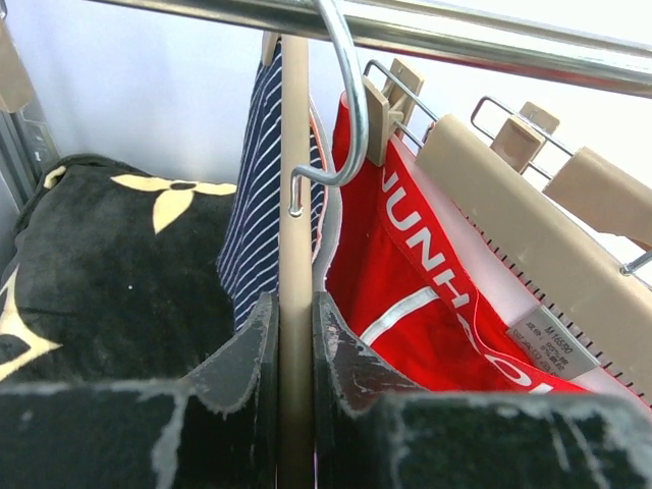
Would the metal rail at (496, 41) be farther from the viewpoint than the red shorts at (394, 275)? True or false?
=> false
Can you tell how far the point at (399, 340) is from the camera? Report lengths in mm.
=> approximately 292 mm
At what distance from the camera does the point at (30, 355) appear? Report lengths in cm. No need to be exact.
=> approximately 39 cm
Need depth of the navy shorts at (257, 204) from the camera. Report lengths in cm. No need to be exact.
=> approximately 15 cm
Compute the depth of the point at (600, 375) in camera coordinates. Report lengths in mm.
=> approximately 187 mm
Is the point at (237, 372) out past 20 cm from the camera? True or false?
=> false
